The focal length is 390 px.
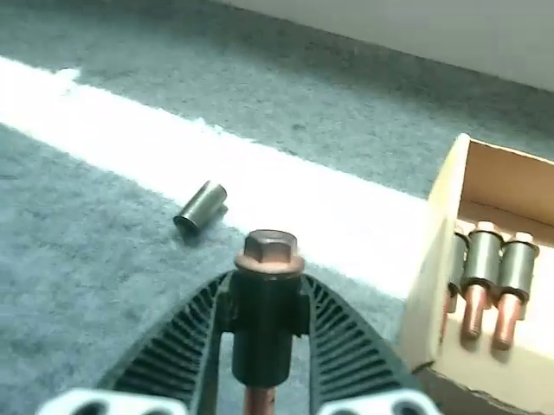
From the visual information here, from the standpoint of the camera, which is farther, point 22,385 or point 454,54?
point 454,54

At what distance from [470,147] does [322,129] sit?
11.3 cm

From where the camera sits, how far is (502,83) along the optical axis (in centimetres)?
38.4

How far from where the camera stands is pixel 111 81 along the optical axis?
12.84 inches

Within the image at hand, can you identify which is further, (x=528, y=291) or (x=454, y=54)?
(x=454, y=54)

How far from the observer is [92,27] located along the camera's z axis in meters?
0.383

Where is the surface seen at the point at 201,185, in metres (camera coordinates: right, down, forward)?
(-0.057, -0.015, 0.259)

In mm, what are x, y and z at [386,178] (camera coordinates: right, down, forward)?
(71, -21, 280)

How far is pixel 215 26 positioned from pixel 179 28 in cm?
3.6

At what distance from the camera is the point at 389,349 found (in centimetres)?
9.0

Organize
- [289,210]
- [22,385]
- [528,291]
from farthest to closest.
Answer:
[289,210]
[528,291]
[22,385]

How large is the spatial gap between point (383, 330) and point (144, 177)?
0.577 ft

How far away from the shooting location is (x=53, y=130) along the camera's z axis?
0.920 feet

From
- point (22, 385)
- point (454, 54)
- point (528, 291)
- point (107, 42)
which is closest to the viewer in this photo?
point (22, 385)

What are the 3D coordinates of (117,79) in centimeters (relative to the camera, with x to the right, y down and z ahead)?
(-14.2, -10.7, 32.8)

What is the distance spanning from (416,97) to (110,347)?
1.018 ft

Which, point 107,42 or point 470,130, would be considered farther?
point 107,42

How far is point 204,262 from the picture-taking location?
0.221m

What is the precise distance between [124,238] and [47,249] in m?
0.040

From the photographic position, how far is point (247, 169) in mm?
273

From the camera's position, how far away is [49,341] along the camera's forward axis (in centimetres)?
18.7

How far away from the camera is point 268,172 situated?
10.74 inches

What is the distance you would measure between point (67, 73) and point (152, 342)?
0.318 metres
